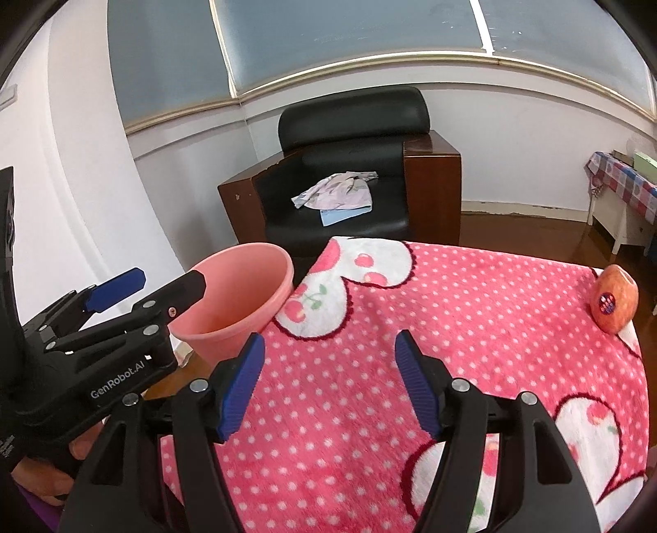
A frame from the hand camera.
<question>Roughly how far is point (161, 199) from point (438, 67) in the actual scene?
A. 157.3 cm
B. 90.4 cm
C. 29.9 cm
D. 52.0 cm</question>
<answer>A</answer>
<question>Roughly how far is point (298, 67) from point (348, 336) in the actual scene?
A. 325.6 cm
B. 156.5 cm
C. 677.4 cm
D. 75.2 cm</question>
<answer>B</answer>
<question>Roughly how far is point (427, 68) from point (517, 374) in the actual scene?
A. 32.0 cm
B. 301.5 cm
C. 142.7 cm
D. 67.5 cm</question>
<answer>C</answer>
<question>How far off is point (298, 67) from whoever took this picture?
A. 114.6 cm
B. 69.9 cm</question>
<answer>A</answer>
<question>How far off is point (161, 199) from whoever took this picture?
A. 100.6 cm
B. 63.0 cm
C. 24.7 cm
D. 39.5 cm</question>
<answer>A</answer>
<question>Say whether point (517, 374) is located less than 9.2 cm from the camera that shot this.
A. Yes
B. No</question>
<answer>B</answer>
